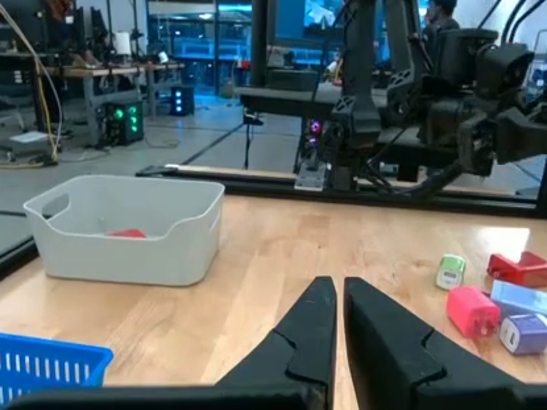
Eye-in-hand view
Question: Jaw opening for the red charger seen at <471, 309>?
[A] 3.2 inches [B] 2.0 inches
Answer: B

